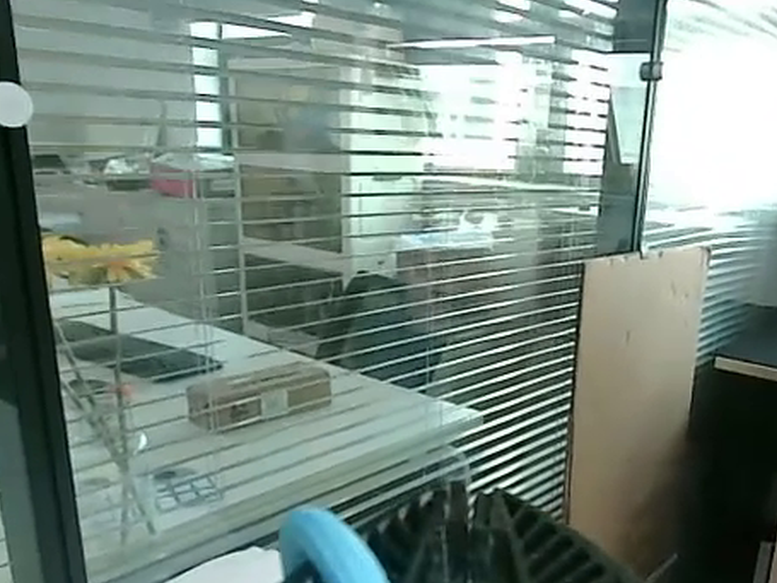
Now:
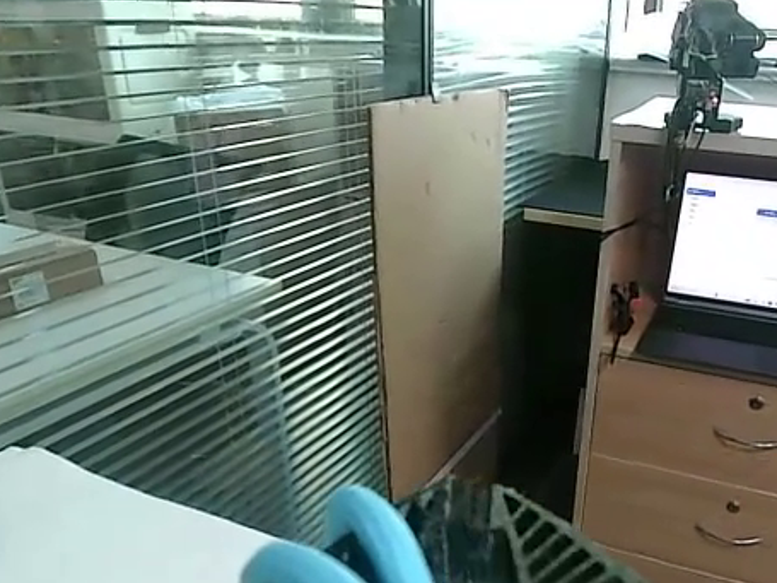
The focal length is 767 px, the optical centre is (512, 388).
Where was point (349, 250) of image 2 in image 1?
[547, 387]
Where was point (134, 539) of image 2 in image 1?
out of view
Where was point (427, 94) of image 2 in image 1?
[636, 251]
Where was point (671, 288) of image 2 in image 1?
out of view
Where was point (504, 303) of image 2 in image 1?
[689, 448]
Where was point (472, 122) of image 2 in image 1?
[674, 276]
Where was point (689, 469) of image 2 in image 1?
out of view
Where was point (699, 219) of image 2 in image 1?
out of view
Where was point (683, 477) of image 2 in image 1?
out of view
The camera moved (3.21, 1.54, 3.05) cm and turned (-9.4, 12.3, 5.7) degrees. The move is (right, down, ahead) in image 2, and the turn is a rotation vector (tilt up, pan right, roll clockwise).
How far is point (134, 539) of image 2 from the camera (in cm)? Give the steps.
Match in image 1: out of view, so can't triangulate
Depth ≈ 58.9 cm
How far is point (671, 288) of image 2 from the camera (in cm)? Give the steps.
Match in image 1: out of view, so can't triangulate
Depth ≈ 131.9 cm
